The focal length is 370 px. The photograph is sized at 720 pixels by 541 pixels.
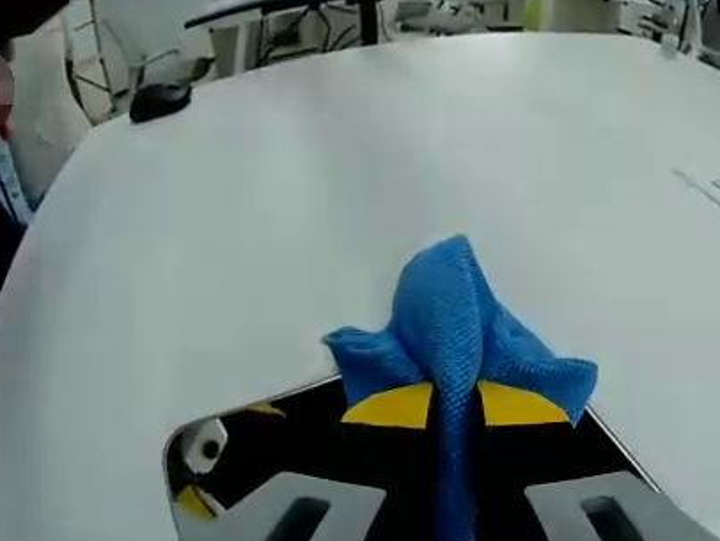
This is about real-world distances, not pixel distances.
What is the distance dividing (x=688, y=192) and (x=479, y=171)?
0.543 feet

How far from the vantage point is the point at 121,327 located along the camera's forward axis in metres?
0.179

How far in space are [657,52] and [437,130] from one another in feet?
2.217

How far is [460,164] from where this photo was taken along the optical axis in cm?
24.3

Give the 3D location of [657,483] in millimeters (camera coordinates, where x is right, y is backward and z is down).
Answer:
(100, -88, 85)

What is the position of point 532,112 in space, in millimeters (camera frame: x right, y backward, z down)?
(155, -291, -143)

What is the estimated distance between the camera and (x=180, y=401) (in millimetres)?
147

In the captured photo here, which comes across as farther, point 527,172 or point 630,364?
point 527,172

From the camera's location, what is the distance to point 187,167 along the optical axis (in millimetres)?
291

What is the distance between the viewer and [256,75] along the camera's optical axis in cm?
45.8

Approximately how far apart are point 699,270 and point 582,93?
27.1 cm

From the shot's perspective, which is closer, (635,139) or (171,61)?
(635,139)

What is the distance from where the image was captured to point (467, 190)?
22.1cm

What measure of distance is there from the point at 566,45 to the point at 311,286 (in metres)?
0.614

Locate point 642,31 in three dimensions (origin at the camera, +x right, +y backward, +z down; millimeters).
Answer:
(3134, -2672, -2691)

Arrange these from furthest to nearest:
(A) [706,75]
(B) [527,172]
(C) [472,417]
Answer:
1. (A) [706,75]
2. (B) [527,172]
3. (C) [472,417]

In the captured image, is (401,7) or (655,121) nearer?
(655,121)

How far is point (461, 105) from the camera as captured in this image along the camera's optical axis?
0.313 m

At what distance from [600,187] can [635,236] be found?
5.2 centimetres

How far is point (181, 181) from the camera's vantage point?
275 mm

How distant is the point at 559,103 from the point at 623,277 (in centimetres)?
23.4

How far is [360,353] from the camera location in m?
0.131

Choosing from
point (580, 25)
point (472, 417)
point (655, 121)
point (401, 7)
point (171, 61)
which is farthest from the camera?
point (580, 25)
